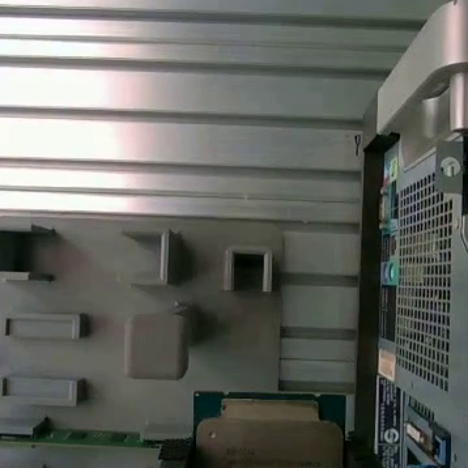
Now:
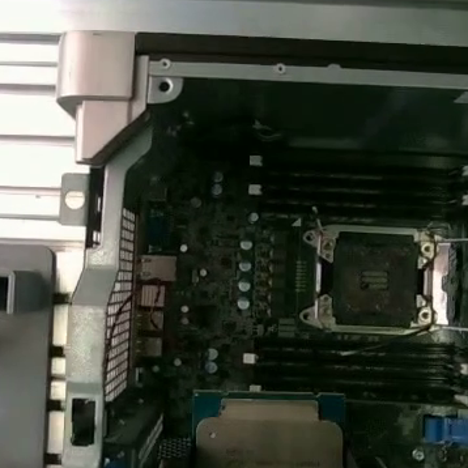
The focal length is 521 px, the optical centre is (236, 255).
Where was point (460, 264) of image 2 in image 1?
out of view
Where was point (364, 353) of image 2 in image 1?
out of view
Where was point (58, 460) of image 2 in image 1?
hidden
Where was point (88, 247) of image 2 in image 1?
[464, 214]
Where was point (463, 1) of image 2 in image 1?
out of view
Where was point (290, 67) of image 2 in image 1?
out of view
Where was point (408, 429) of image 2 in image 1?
out of view
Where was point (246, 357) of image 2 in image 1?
out of view
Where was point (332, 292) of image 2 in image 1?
out of view
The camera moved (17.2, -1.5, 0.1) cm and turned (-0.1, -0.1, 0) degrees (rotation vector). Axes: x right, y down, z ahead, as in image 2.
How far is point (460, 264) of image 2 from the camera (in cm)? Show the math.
Same point in image 1: out of view, so can't triangulate
Estimated depth ≈ 36.5 cm
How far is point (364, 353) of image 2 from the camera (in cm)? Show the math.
Same point in image 1: out of view, so can't triangulate
Estimated depth ≈ 36.3 cm
